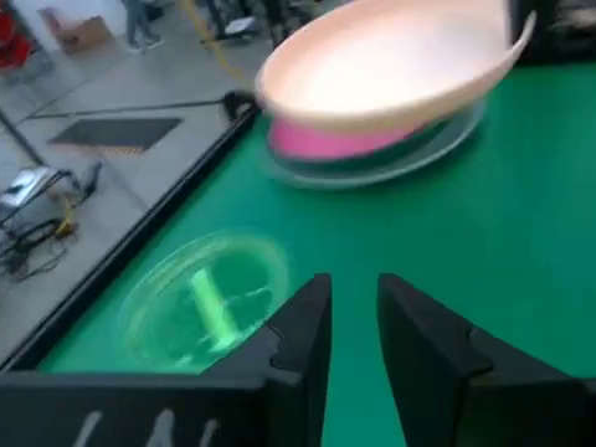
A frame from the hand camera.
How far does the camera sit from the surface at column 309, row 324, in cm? Roughly 7.4 centimetres.
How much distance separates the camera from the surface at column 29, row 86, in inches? Roughly 212.8 inches.
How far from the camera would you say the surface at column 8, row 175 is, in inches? Roughly 124.0 inches.
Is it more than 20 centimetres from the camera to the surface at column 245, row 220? Yes.
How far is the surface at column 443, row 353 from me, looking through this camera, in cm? Roughly 6.3 centimetres.
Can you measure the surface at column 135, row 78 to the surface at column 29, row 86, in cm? Roughly 186.9 centimetres.
